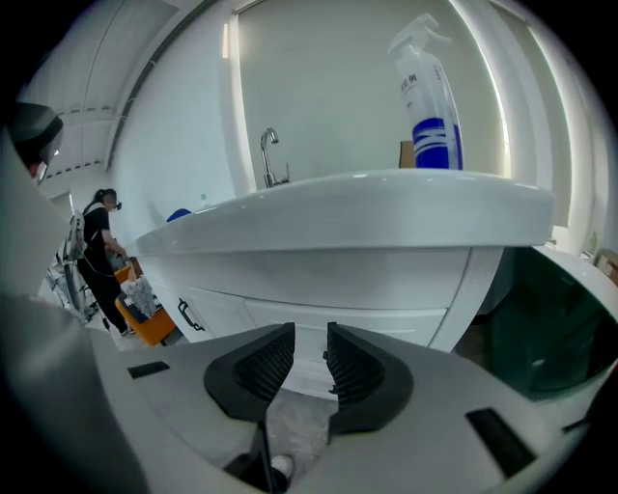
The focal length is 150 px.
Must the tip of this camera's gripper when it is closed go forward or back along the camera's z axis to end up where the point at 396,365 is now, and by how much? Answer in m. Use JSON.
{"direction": "back", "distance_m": 0.060}

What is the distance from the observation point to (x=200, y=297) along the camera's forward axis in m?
0.28

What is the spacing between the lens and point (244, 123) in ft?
2.17

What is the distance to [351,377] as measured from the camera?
0.07m

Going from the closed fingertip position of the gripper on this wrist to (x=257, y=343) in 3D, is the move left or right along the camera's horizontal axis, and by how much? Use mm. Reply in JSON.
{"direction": "left", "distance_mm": 22}

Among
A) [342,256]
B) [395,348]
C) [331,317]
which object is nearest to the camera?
[395,348]

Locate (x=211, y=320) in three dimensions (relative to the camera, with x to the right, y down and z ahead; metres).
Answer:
(-0.257, 0.185, 0.323)

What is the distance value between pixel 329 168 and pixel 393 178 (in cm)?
69.1

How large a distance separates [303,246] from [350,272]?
62 mm

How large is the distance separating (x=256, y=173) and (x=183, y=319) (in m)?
0.83

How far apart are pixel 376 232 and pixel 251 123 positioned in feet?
3.27

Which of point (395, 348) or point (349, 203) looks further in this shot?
point (349, 203)

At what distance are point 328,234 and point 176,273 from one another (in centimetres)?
38.8

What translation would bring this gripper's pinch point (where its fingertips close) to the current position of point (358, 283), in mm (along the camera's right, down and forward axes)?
(60, -20, 39)

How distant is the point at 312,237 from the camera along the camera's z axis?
0.10 m

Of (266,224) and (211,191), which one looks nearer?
(266,224)

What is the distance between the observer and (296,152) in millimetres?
662

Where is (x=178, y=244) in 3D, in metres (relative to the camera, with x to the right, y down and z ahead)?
(-0.189, -0.010, 0.168)

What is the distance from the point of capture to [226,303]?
0.817ft

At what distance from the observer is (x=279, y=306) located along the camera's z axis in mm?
198

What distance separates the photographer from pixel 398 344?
6.3 cm

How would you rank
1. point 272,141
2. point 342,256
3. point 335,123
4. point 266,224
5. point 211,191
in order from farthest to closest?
point 211,191 > point 335,123 > point 272,141 > point 342,256 > point 266,224

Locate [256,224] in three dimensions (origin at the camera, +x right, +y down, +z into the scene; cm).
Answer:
(-4.3, -2.2, 11.4)

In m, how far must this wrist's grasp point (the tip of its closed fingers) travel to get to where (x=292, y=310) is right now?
0.09

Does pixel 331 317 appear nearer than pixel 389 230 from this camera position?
No

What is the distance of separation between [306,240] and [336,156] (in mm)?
699

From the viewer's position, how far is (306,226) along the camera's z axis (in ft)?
0.33
